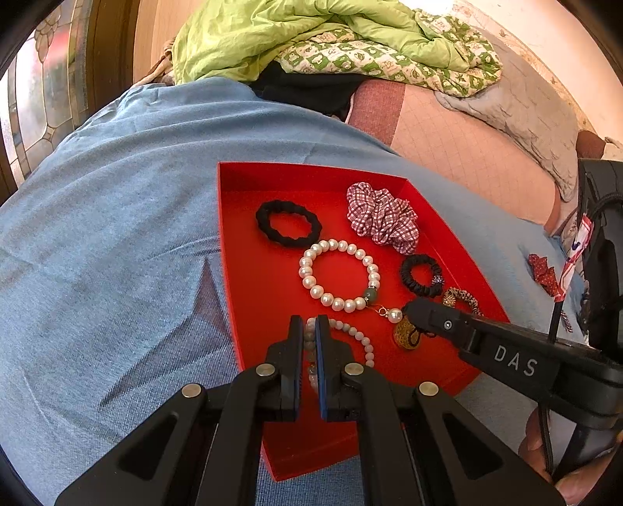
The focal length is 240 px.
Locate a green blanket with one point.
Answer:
(272, 35)

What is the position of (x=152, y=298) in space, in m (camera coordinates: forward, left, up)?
(0.137, 0.108, -0.026)

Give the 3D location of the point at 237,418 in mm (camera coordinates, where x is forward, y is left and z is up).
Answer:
(54, 20, -44)

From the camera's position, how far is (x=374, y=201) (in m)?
0.239

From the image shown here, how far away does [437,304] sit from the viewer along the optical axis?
13.2 centimetres

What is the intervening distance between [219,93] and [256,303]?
1.491ft

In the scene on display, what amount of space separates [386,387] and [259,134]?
0.357m

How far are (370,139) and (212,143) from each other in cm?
33.3

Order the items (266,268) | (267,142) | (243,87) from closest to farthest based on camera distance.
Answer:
(266,268)
(267,142)
(243,87)

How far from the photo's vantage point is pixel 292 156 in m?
0.310

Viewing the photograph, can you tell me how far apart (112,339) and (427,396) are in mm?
171

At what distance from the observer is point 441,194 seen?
383mm

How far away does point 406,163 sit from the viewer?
0.438 metres

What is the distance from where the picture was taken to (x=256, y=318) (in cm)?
15.1

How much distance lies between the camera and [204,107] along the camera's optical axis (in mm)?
310

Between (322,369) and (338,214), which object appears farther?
(338,214)

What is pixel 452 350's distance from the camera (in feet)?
0.560

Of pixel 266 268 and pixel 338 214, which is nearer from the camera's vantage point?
pixel 266 268

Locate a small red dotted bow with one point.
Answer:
(545, 272)
